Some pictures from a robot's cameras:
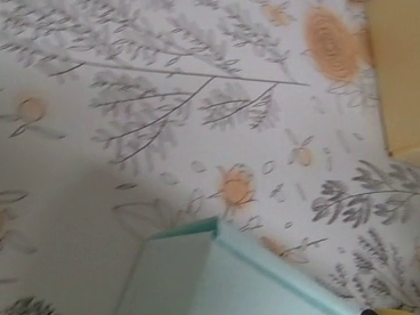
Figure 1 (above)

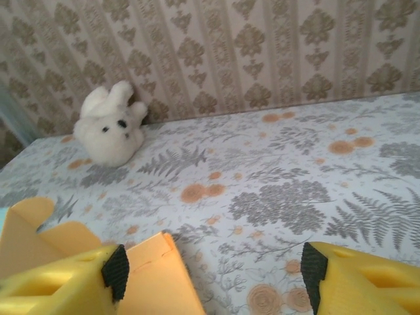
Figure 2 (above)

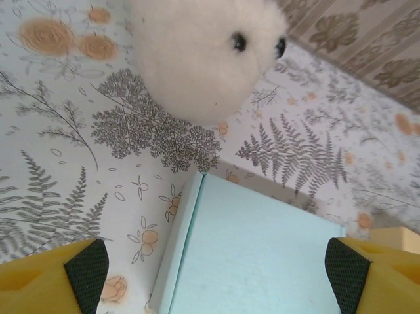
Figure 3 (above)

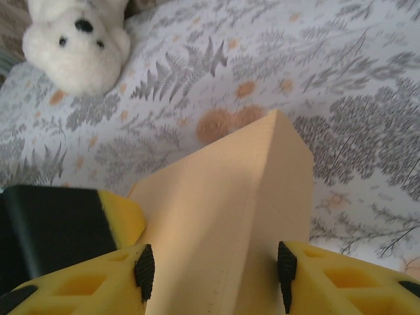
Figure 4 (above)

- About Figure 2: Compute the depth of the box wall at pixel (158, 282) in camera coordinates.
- 344 mm.
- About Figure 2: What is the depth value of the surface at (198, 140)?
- 602 mm.
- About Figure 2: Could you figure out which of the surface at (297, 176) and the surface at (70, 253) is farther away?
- The surface at (297, 176).
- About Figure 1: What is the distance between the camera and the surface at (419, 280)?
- 255 mm.
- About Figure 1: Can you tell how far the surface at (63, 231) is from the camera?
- 142 mm.
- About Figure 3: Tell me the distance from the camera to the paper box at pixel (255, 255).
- 193 mm.
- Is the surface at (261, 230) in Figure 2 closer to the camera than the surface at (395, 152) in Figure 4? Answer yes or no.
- No.
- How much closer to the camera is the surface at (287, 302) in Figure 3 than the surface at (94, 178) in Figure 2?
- 388 mm.
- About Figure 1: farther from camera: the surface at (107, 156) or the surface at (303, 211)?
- The surface at (303, 211).
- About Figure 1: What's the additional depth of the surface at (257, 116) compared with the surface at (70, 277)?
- 72 mm.
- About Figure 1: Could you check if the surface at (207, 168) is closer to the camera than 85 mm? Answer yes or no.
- No.
